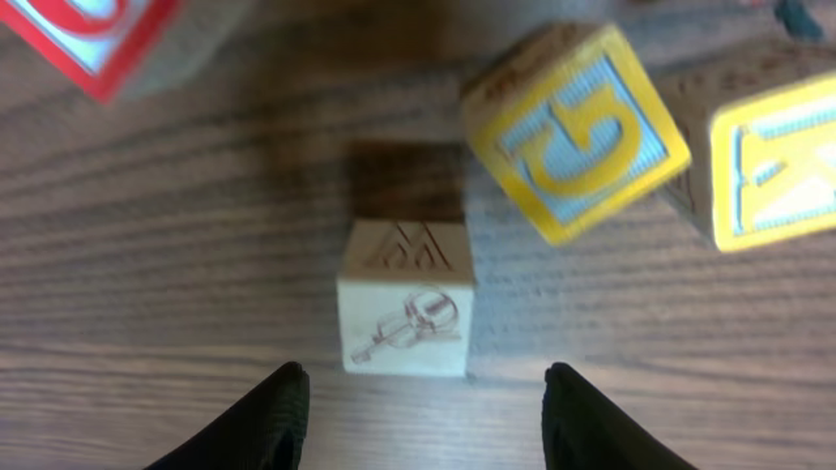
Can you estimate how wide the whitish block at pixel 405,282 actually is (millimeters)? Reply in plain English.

About 29 millimeters.

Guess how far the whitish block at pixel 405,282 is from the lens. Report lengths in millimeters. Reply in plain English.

It's roughly 92 millimeters from the lens.

